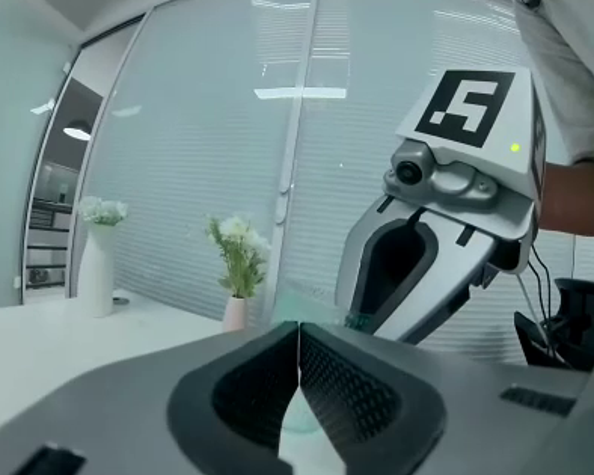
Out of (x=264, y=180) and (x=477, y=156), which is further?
(x=264, y=180)

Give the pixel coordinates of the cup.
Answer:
(320, 305)

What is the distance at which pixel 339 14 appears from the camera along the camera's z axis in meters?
0.647

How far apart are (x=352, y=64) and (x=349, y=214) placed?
538mm

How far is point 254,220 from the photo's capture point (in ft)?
2.285

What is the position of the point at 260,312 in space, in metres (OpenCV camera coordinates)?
(-0.116, 0.239, 0.699)

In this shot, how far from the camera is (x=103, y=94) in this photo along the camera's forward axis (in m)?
0.804

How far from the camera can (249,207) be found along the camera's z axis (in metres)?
0.699

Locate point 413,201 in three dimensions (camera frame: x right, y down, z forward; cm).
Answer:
(6.9, -2.0, 12.3)

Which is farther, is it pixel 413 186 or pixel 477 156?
pixel 413 186

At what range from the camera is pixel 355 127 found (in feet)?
2.141

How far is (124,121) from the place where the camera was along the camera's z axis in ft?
2.551

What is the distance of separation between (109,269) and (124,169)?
498 millimetres

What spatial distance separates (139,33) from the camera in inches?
30.84

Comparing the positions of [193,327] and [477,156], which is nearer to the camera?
[477,156]

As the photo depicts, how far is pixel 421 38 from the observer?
0.606m

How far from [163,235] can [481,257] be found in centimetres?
86.0

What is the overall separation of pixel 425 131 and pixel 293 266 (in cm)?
60.2
